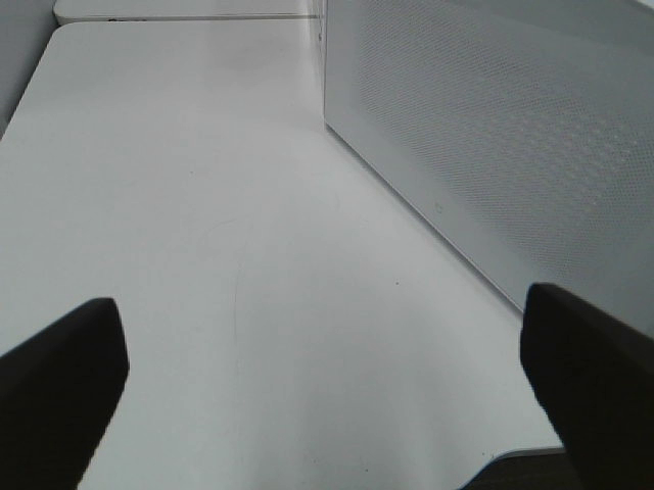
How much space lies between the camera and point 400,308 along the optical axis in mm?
385

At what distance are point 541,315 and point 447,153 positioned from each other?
0.28 meters

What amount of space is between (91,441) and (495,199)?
309 mm

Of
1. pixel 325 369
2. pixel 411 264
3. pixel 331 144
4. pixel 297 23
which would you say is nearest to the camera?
pixel 325 369

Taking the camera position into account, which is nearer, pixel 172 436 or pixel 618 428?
pixel 618 428

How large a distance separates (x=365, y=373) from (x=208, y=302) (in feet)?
0.43

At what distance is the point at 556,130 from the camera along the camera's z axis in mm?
290

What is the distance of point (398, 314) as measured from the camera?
38.2cm

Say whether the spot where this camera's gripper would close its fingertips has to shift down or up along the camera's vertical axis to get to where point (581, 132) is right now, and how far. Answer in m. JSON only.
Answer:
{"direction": "up", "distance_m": 0.081}

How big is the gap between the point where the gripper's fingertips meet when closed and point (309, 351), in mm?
248

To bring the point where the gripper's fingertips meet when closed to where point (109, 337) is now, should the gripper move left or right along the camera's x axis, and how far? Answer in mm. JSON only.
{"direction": "left", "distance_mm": 48}

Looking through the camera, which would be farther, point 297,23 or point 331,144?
point 297,23

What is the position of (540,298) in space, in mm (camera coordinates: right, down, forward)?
(48, 17, 115)

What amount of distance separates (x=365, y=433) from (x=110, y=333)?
25.0cm

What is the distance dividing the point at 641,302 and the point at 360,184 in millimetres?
251

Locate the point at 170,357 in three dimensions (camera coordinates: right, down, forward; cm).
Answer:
(-10.9, 9.5, 35.7)

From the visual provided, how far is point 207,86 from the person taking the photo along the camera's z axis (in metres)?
0.58

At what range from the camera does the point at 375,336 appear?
370 mm

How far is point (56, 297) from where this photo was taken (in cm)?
38.9

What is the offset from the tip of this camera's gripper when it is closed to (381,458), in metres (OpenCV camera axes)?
(0.035, 0.115, 0.194)

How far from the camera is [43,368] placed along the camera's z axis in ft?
0.29

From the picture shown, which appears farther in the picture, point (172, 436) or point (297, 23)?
point (297, 23)

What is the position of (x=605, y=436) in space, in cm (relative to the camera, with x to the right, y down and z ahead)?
(5.1, 3.9, 9.3)

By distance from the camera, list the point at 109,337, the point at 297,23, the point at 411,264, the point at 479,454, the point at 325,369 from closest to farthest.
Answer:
the point at 109,337 → the point at 479,454 → the point at 325,369 → the point at 411,264 → the point at 297,23

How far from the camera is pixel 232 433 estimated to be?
0.32 metres

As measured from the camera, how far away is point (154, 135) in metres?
0.52

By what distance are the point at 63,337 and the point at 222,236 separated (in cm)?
33.7
